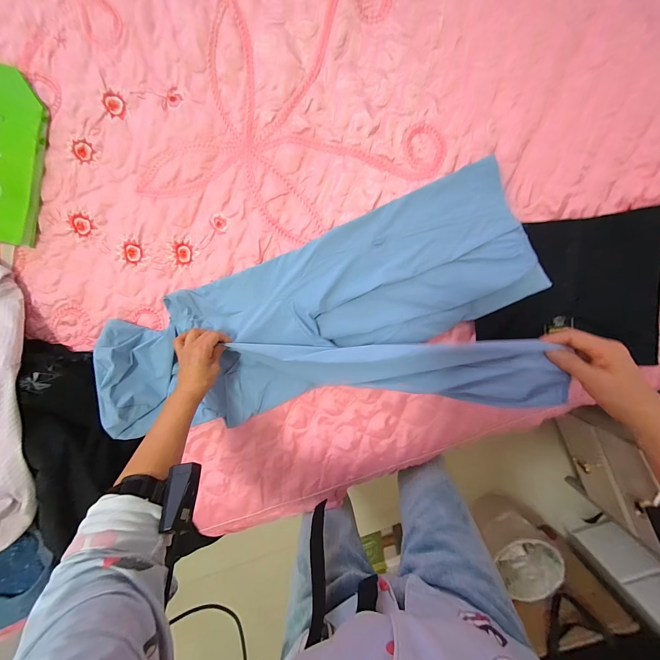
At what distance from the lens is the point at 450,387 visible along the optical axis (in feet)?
1.352

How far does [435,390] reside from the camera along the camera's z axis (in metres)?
0.433

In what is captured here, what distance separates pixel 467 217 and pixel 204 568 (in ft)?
3.592

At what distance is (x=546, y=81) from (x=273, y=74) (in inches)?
18.65

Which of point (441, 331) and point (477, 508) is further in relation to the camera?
point (477, 508)

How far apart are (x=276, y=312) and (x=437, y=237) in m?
0.325

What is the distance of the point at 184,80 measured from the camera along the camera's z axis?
0.521m

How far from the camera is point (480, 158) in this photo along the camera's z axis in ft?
1.604

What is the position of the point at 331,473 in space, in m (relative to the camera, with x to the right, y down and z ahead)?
(0.003, 0.299, 0.582)

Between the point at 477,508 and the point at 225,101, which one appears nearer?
the point at 225,101

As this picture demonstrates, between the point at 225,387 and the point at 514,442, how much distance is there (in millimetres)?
1288

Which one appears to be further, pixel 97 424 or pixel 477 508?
pixel 477 508

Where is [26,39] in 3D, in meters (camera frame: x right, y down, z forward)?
(-0.589, -0.563, 0.542)

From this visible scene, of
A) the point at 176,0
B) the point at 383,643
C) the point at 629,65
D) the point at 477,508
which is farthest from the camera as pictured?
the point at 477,508

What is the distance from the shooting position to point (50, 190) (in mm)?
563

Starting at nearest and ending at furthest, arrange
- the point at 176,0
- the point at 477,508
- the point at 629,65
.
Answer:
the point at 629,65, the point at 176,0, the point at 477,508

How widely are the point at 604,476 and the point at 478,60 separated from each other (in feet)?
3.673

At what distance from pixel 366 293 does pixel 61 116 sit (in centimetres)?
68.3

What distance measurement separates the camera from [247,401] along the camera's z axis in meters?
0.547

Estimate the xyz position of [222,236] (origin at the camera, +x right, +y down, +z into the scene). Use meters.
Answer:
(-0.208, -0.180, 0.542)

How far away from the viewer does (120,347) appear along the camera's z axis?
0.548 meters

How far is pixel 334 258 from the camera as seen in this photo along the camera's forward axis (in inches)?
20.14

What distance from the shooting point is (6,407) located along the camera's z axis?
494mm
